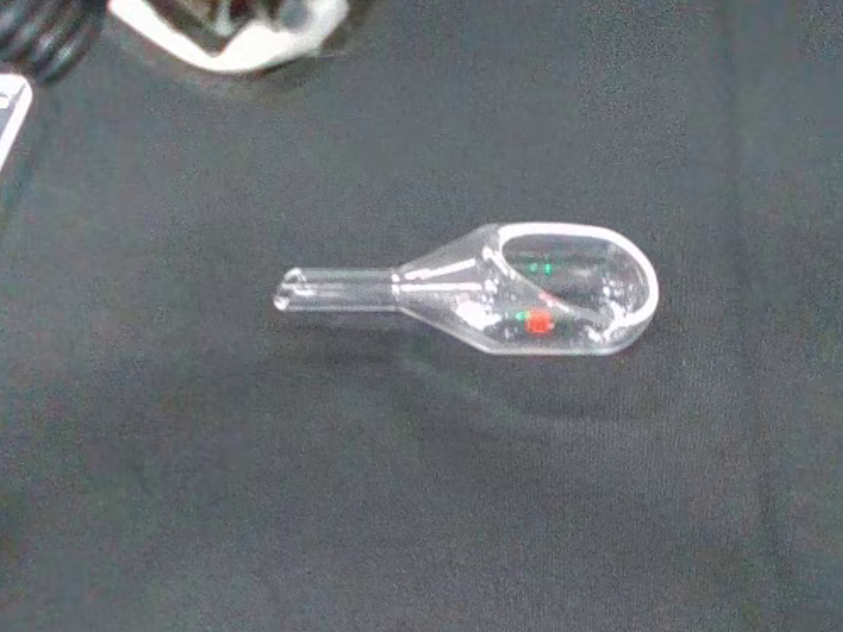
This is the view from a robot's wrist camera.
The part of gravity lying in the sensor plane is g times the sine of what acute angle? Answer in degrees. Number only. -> 37
